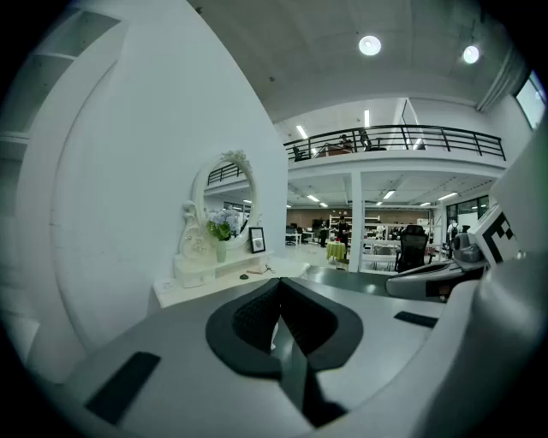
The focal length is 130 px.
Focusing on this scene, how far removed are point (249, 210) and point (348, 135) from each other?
12.142 feet

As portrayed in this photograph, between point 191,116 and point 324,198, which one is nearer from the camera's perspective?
point 191,116

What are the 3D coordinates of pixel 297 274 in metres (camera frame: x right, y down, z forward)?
(0.143, 0.384, 0.822)

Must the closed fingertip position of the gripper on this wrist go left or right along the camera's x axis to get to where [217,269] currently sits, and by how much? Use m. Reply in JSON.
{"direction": "left", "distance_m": 0.338}

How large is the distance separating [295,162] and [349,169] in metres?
1.493

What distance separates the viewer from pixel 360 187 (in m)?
2.671

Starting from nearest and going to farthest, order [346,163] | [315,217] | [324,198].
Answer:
[346,163] → [324,198] → [315,217]

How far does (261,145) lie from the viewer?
3.813 feet

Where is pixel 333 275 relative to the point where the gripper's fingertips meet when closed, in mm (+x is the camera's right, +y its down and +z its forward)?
(1303, 1275, 2570)

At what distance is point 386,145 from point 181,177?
4271mm

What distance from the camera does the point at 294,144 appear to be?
148.90 inches

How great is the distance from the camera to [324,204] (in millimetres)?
6214

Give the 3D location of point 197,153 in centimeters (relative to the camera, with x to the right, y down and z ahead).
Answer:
(-46.4, -37.6, 64.7)

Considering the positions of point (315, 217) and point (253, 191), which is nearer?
point (253, 191)

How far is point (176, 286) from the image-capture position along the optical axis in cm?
48.6

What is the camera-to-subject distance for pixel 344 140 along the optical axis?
9.966ft

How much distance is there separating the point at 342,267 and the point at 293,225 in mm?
3866

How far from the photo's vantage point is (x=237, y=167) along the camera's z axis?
92.9 centimetres

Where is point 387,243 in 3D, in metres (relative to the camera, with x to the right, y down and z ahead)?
(3.691, 0.870, 3.479)

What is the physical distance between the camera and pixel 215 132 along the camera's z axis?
726 millimetres

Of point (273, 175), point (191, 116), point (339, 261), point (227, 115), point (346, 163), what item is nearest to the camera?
point (191, 116)

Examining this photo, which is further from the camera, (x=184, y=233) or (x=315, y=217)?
(x=315, y=217)

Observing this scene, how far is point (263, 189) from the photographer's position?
3.881 ft

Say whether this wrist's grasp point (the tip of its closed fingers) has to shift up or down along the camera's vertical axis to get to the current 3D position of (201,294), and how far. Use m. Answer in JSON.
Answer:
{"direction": "down", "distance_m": 0.289}

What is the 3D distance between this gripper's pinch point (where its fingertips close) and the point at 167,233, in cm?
71.1

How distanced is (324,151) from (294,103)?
2002 millimetres

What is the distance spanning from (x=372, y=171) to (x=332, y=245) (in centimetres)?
266.6
